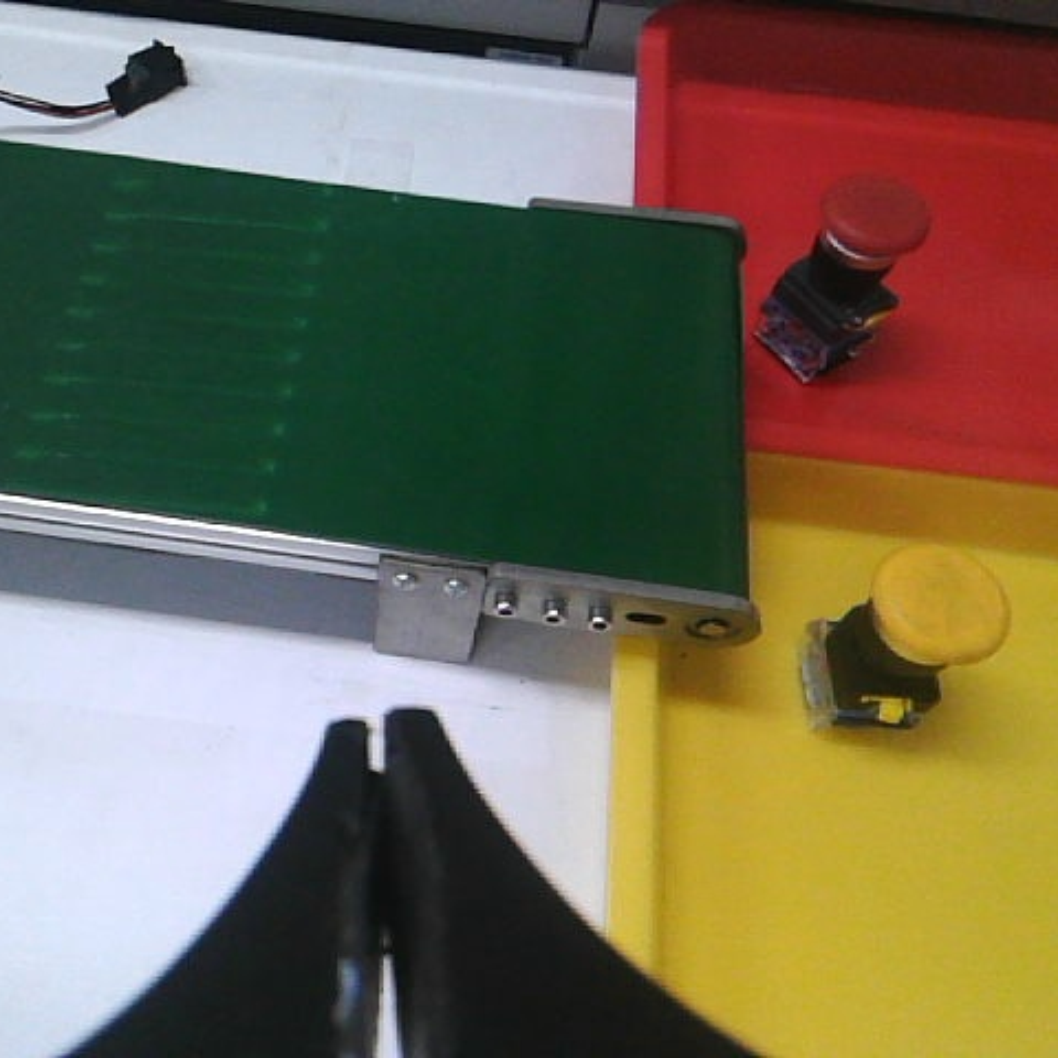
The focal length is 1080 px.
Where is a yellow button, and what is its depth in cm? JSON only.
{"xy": [940, 605], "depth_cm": 31.0}
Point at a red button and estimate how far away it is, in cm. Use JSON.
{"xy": [876, 214], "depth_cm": 38.5}
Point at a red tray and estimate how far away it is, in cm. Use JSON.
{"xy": [768, 100], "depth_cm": 53.2}
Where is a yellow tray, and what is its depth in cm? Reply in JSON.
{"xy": [843, 891], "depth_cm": 33.8}
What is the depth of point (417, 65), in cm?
54.9
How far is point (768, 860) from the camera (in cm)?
34.3
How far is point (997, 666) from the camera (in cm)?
37.7
